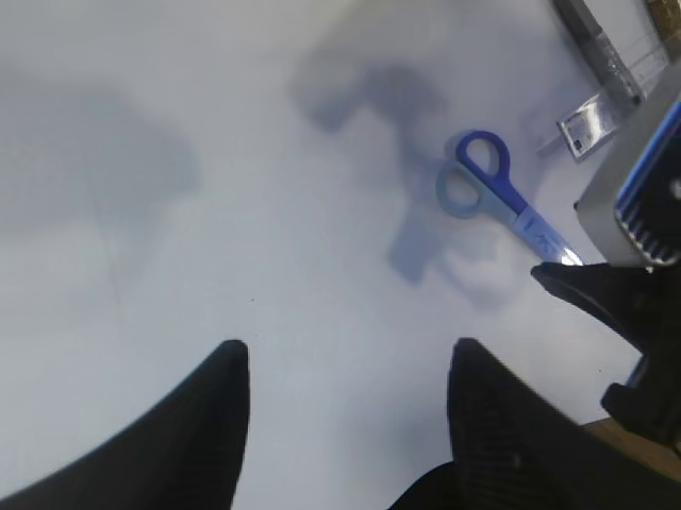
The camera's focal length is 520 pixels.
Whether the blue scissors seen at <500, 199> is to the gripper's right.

Yes.

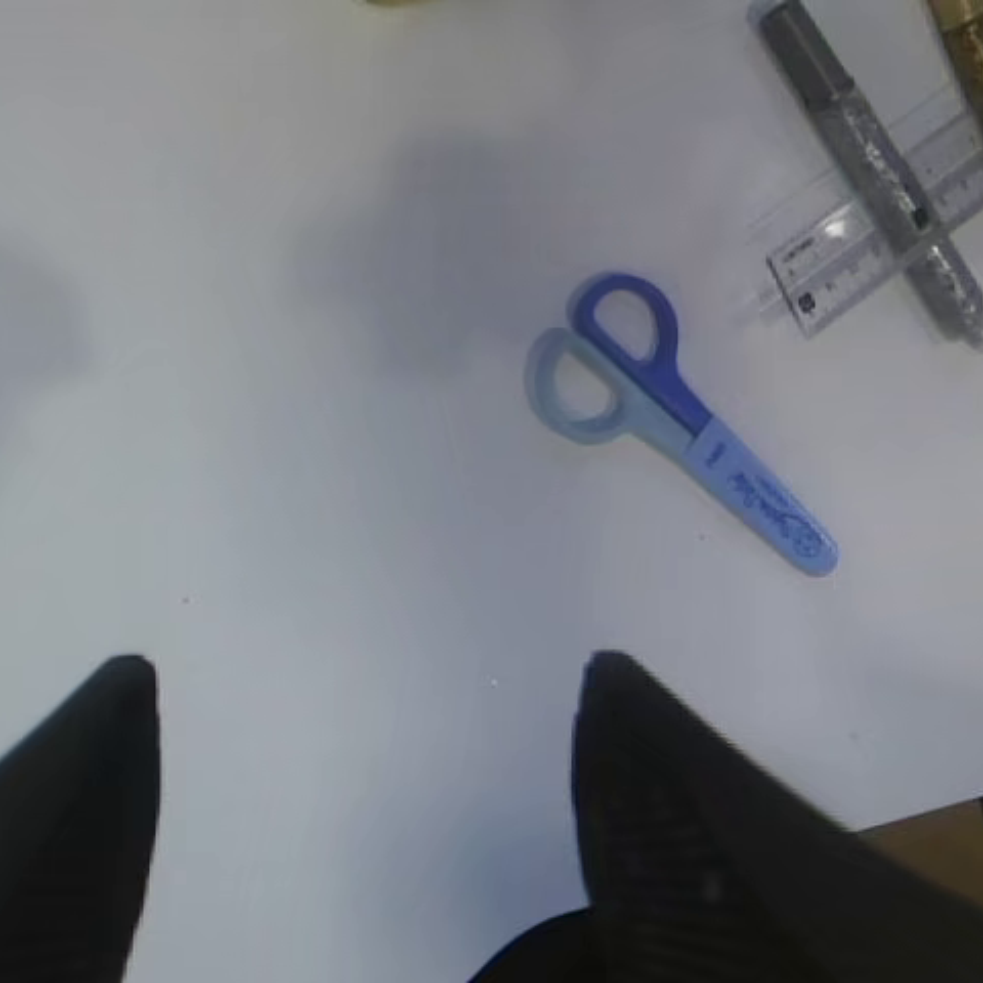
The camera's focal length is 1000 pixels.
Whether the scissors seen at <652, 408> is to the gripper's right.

Yes.

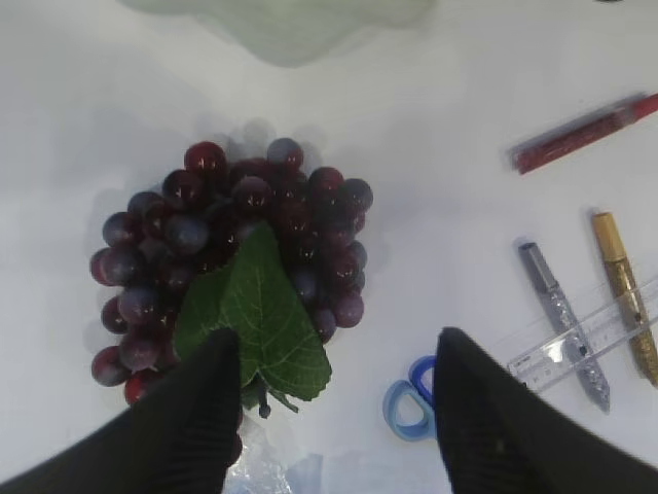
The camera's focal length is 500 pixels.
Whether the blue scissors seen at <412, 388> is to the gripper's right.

Yes.

